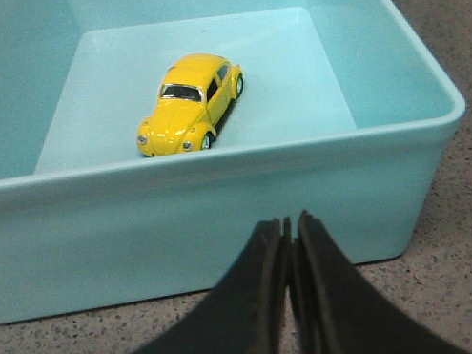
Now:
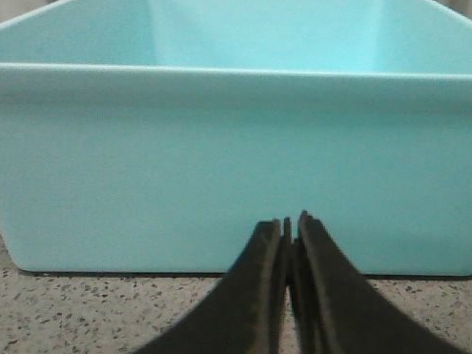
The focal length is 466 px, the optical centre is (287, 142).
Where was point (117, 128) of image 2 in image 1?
[40, 223]
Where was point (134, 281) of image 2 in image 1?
[100, 315]
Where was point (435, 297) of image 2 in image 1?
hidden
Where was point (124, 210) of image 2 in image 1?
[71, 274]
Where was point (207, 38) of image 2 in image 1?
out of view
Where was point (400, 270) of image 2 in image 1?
hidden
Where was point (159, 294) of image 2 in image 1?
[124, 325]
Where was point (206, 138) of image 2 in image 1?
[130, 215]
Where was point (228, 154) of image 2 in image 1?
[155, 221]
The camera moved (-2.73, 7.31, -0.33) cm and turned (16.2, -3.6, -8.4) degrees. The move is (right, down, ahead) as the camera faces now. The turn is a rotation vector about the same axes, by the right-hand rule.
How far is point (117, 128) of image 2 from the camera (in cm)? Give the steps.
Match in image 1: (40, 223)
Lens distortion: small
Without the rotation = (40, 223) rotated by (-16.2, 3.6, 8.4) degrees = (39, 325)
Disparity in y = 325 - 128 = 197 px
Pixels from centre = 325 - 142 = 183 px
Depth = (focal length * move down - pixels from centre * move ahead) / disparity = (466 * 7.31 - 183 * (-0.33)) / 197 = (3406.46 - (-60.39)) / 197 = 3466.85 / 197 = 17.6 cm
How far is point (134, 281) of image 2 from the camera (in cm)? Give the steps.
Match in image 1: (100, 315)
Lens distortion: small
Without the rotation = (100, 315) rotated by (-16.2, 3.6, 8.4) degrees = (71, 446)
Disparity in y = 446 - 281 = 165 px
Pixels from centre = 446 - 142 = 304 px
Depth = (focal length * move down - pixels from centre * move ahead) / disparity = (466 * 7.31 - 304 * (-0.33)) / 165 = (3406.46 - (-100.32)) / 165 = 3506.78 / 165 = 21.3 cm
